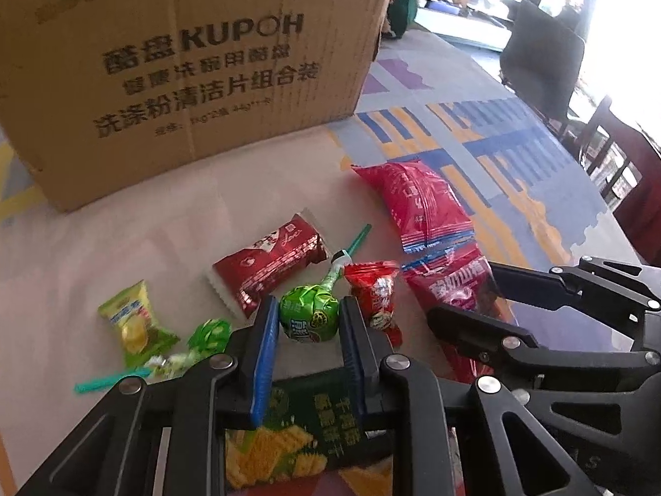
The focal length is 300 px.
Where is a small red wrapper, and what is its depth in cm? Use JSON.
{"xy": [258, 267], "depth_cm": 13.6}
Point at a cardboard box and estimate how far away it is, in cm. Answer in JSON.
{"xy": [151, 50], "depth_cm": 11.0}
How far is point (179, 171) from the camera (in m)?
0.183
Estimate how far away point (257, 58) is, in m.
0.145
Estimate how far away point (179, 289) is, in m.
0.144
